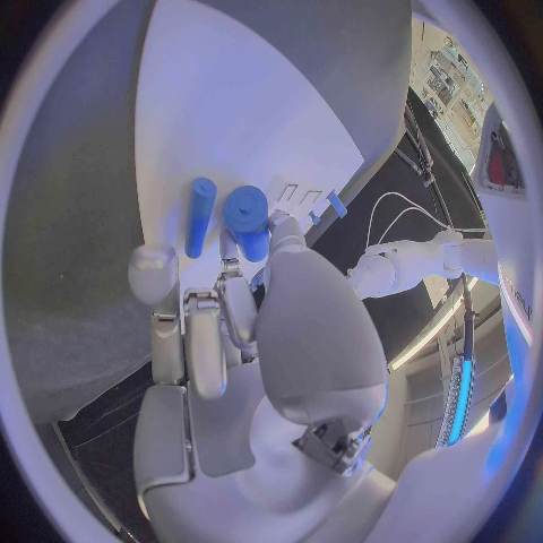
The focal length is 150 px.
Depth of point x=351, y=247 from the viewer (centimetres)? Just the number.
71.3

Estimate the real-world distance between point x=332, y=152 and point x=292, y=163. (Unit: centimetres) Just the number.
7.1

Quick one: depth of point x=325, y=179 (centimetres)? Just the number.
19.8

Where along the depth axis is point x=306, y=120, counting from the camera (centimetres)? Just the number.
9.3

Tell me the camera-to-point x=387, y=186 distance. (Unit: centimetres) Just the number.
52.6

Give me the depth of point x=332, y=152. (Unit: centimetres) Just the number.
15.3

